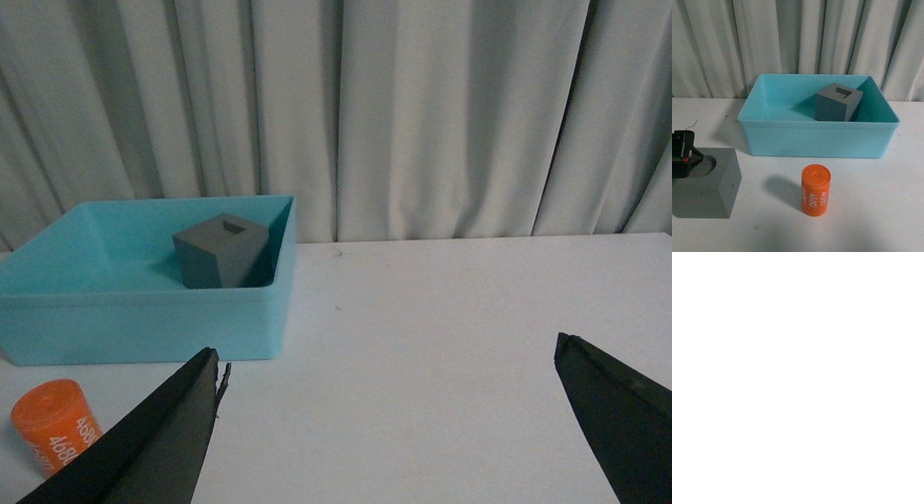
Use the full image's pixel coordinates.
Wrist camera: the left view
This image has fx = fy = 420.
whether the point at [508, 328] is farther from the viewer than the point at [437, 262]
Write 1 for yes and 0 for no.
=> 0
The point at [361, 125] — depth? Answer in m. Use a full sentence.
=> The picture puts the point at [361, 125] at a depth of 0.575 m.
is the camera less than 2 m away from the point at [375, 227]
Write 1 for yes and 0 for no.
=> 1
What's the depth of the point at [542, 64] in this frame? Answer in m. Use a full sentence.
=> From the viewpoint of this photo, the point at [542, 64] is 0.532 m away.
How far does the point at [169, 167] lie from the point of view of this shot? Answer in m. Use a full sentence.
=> The point at [169, 167] appears at a camera distance of 0.610 m.
